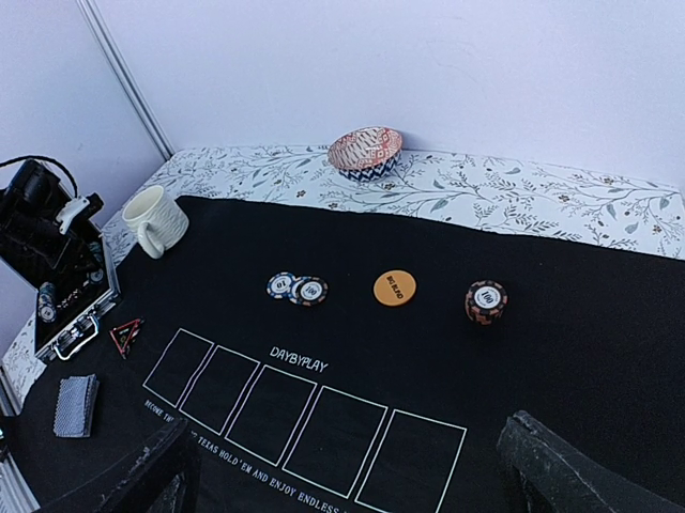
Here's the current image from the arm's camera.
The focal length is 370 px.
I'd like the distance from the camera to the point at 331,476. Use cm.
28.8cm
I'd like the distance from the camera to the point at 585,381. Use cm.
27.8cm
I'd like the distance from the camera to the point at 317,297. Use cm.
42.9cm
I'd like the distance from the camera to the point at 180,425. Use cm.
8.9cm
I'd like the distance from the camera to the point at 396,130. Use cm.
58.1cm
